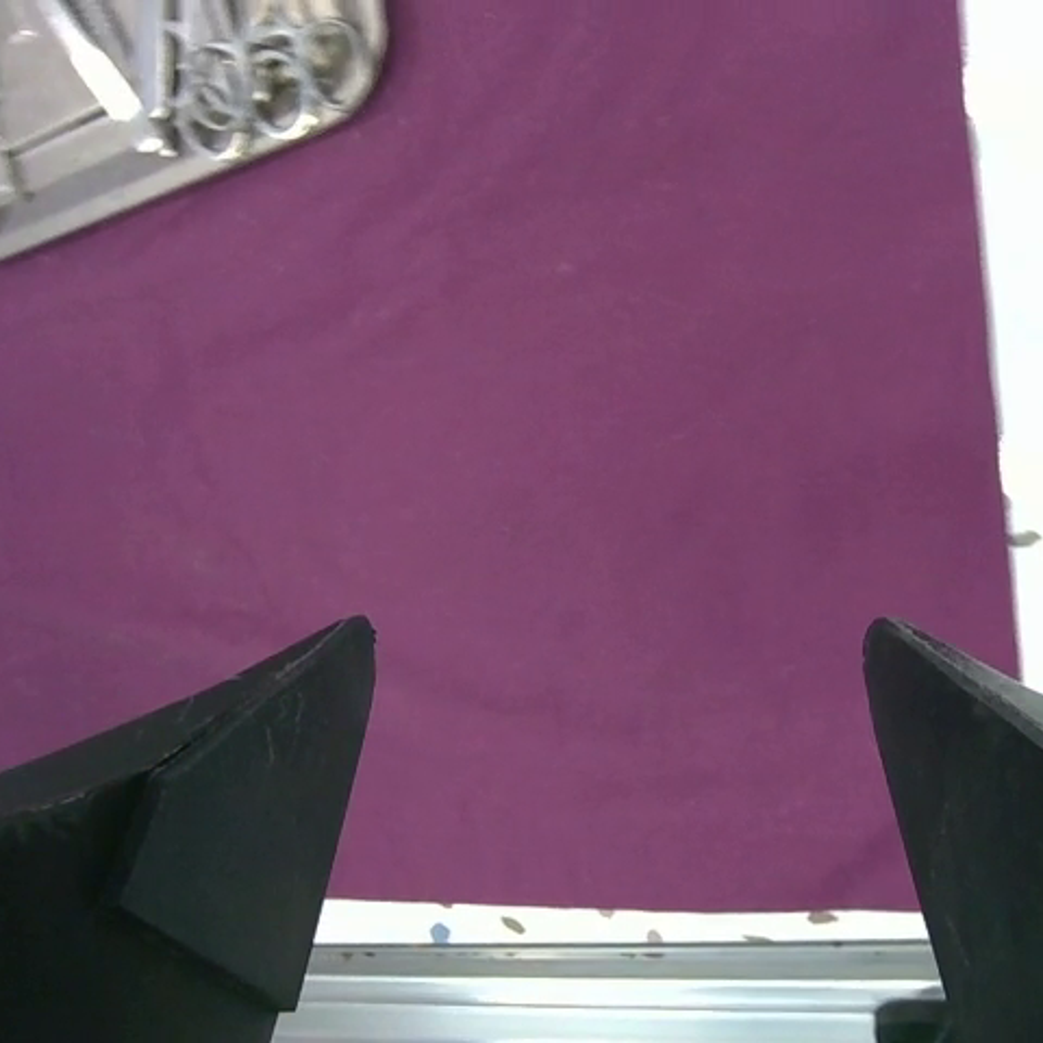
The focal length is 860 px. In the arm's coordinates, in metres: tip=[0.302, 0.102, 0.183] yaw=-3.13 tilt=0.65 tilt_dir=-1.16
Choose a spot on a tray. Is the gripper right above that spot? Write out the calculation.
Tray: at (22, 157)
Going straight down, the gripper lands at: (755, 457)
Error right in the picture ≈ -0.294 m
Error up in the picture ≈ 0.108 m
Picture right, in the arm's axes = (cos(yaw), sin(yaw)) = (cos(-3.13), sin(-3.13)) = (-1.000, -0.012)
Picture up, in the arm's axes = (-sin(yaw), cos(yaw)) = (0.012, -1.000)
Move = error right × picture right + error up × picture up = -0.294 × (-1.000, -0.012) + 0.108 × (0.012, -1.000) = (0.295, -0.104) m
New position = tip + move = (0.302, 0.102) + (0.295, -0.104) = (0.597, -0.002) m
Length of the move = √(0.295² + (-0.104)²) = 0.313 m
Lined up (within 0.02 m)? 0.313 ≥ 0.02, so no
